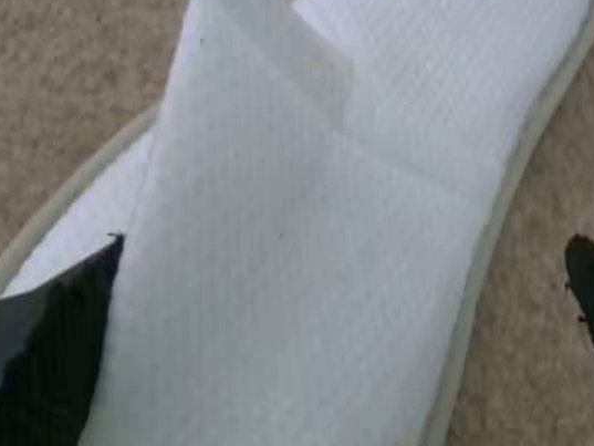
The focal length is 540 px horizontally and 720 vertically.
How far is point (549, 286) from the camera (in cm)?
17.4
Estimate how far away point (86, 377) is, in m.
0.105
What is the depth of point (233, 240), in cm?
12.5
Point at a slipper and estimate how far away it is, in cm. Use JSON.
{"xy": [306, 304], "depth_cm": 13.2}
